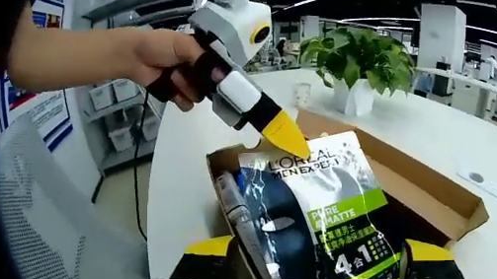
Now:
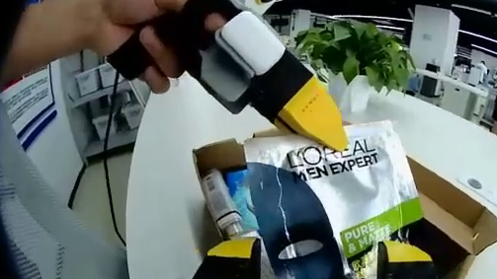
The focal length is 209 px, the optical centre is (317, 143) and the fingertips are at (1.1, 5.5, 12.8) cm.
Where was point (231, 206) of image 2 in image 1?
[240, 201]
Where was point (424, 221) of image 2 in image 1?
[405, 207]
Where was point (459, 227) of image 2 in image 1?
[448, 215]
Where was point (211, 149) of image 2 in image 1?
[223, 153]
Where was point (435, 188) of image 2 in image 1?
[426, 181]
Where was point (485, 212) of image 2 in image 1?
[480, 203]
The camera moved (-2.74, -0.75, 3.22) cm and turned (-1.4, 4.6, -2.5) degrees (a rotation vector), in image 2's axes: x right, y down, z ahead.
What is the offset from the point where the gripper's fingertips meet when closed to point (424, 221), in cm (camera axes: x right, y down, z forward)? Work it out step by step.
Match in image 1: (405, 207)
Lens distortion: too large to triangulate
Estimated depth: about 16.6 cm
Right of the camera: about 9.8 cm
Down from the camera: about 7.2 cm
Offset = (right, down, depth) - fingertips = (9.8, 7.2, 16.6) - (1.1, 5.5, 12.8) = (8.7, 1.7, 3.8) cm
Would closing now pinch that exact spot? no
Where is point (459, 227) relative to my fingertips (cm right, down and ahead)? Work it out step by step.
Match in image 1: (448, 215)
Lens distortion: too large to triangulate
Estimated depth: about 20.7 cm
Right of the camera: about 18.2 cm
Down from the camera: about 10.8 cm
Offset = (right, down, depth) - fingertips = (18.2, 10.8, 20.7) - (1.1, 5.5, 12.8) = (17.1, 5.3, 7.9) cm
Would closing now pinch that exact spot? no
